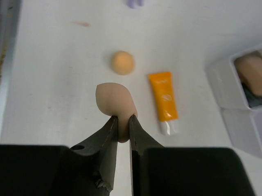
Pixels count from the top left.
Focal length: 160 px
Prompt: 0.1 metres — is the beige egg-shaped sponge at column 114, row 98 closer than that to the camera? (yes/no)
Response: No

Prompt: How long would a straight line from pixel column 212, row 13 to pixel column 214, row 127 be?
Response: Approximately 0.243 metres

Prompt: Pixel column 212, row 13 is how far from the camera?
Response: Approximately 0.339 metres

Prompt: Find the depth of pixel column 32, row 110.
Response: Approximately 0.277 metres

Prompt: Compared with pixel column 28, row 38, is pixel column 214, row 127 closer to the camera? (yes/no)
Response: No

